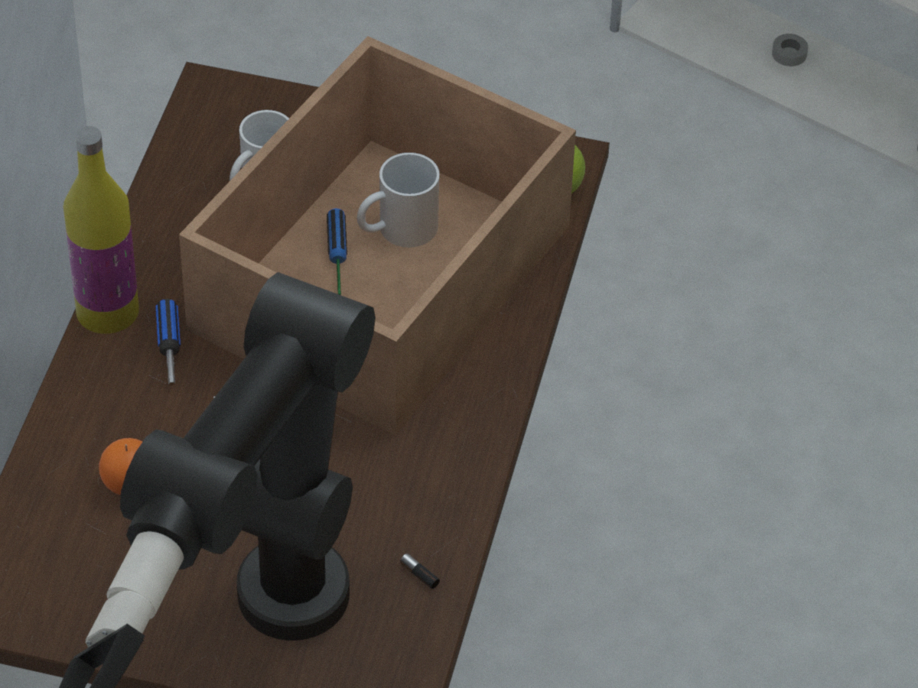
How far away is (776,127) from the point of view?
15.103ft

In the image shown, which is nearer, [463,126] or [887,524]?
[463,126]

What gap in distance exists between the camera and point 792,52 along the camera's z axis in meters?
4.702

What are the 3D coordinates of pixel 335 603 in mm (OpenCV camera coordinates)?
(-136, 286, 3141)

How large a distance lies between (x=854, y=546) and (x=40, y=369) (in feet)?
3.852

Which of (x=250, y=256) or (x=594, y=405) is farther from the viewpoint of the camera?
(x=594, y=405)

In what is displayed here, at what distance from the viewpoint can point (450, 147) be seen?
11.709 ft

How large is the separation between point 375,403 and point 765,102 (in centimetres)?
152.0

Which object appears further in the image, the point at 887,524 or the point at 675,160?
the point at 675,160

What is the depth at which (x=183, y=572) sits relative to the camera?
320.7cm

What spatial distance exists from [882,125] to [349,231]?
134.7 centimetres

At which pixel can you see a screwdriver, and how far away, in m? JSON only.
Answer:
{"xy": [168, 333], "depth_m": 3.403}

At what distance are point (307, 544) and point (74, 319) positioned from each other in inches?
22.96

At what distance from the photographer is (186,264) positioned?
3.346 meters

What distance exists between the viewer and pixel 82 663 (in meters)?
2.750

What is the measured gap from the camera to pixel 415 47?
4.706m

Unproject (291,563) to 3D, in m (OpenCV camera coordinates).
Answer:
(-0.181, 0.238, 3.079)

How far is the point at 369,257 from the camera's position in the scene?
3520mm
